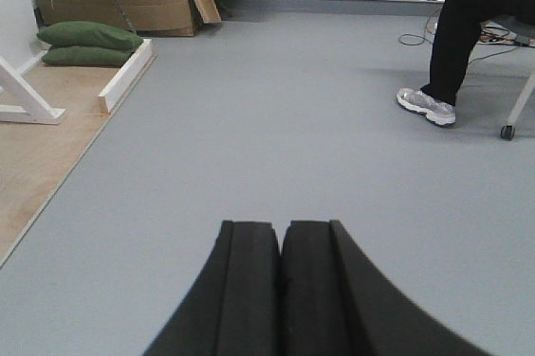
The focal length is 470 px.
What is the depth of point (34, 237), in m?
1.376
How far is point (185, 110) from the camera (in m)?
2.051
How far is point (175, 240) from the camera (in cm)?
137.8
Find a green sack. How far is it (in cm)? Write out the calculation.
Location: (68, 32)
Opposite edges: (89, 46), (91, 22)
Size in pixels = √((91 − 89)² + (46 − 22)²) = 24 px
True size ≈ 11.7 cm
Depth = focal length × true size / size in pixels = 470 × 11.7 / 24 = 229.1 cm
